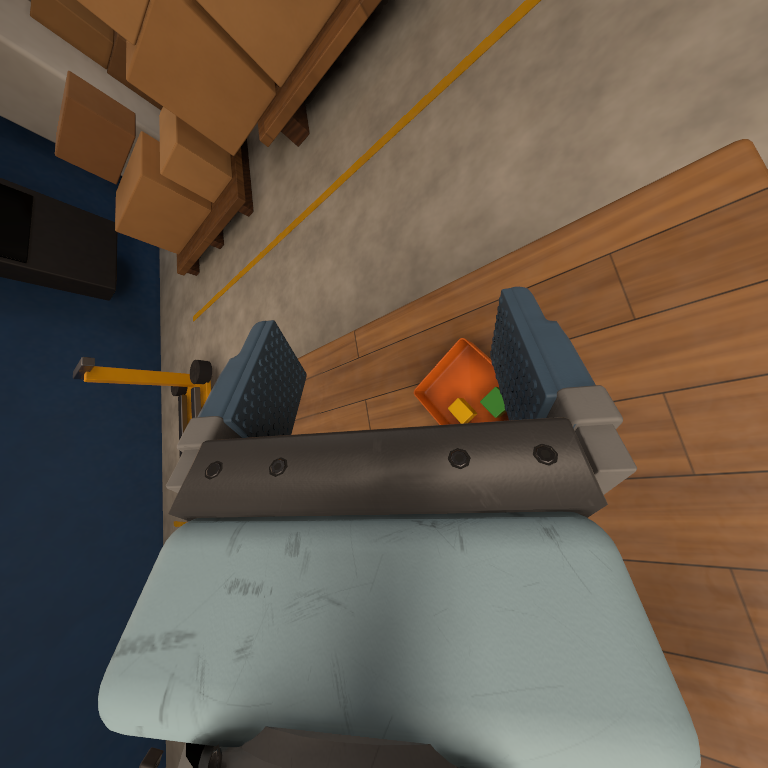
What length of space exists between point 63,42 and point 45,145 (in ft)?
4.153

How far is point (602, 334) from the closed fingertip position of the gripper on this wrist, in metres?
0.498

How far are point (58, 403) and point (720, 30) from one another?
5656mm

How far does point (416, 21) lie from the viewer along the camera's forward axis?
174.2cm

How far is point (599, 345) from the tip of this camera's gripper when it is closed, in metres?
0.494

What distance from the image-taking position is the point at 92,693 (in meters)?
2.920

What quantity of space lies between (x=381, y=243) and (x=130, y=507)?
171.95 inches

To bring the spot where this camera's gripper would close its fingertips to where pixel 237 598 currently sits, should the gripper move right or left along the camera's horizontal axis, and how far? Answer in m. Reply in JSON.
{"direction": "left", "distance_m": 0.029}

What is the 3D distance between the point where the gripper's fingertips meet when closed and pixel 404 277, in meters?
1.669

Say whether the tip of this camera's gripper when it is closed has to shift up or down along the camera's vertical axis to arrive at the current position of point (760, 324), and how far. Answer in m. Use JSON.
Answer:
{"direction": "up", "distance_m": 0.058}

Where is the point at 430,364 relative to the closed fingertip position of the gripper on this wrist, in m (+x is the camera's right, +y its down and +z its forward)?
(0.106, -0.024, 0.519)

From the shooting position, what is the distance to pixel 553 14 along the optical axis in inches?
50.38

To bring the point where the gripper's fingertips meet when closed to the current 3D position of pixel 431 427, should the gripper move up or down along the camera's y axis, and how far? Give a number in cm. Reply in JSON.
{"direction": "down", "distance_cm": 3.2}

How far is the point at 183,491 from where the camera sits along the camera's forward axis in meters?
0.069

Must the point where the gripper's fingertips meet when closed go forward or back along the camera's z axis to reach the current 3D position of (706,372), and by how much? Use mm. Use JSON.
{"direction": "forward", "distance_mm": 264}

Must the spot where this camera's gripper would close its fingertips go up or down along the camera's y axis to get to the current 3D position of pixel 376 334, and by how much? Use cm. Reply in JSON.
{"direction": "up", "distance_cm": 11.2}

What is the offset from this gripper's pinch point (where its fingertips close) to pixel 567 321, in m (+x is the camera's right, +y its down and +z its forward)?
(0.325, -0.090, 0.366)

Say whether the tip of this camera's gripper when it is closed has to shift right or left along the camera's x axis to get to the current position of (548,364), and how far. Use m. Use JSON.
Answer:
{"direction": "right", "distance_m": 0.046}

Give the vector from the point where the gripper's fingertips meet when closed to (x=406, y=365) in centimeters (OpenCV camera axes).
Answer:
(5.4, -2.4, 55.8)

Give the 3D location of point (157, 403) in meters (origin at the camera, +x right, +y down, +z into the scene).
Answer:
(-3.257, 0.280, 4.003)
